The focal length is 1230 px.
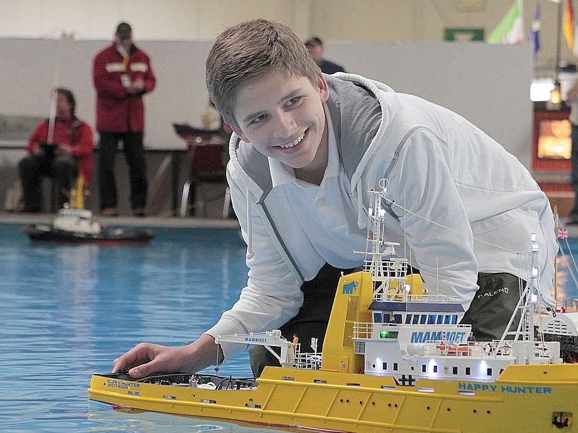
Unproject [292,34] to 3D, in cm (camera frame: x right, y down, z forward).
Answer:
(1, -60, 405)

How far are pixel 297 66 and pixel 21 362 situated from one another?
10.8ft

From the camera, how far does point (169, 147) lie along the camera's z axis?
20.0m

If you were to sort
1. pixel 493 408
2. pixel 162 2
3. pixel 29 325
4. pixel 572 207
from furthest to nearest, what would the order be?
pixel 162 2 → pixel 572 207 → pixel 29 325 → pixel 493 408

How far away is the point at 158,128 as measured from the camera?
20053 mm

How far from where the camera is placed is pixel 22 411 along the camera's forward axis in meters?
5.19

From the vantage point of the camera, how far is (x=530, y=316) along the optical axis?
4272 millimetres

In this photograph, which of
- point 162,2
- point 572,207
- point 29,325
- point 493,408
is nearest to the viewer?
point 493,408

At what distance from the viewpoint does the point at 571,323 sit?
262 inches

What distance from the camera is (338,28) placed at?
2949cm

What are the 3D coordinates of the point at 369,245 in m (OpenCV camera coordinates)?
(0.30, 0.11, 4.50)

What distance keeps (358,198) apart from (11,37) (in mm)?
16545

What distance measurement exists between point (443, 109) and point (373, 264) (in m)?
0.73

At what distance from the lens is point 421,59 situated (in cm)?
1936

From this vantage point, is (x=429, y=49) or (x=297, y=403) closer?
(x=297, y=403)

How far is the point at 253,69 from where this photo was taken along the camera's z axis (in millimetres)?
3921

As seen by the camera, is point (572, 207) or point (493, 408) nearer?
point (493, 408)

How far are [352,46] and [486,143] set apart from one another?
15.0 metres

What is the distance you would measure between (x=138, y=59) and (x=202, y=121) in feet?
6.60

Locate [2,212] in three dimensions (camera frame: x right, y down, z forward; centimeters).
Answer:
(-437, -7, 1918)

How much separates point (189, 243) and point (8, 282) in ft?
20.7

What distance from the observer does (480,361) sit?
4.16m

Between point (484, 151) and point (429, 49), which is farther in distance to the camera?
point (429, 49)
